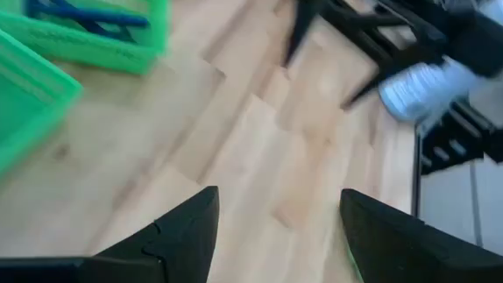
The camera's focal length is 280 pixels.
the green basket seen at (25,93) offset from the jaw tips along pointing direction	160 millimeters
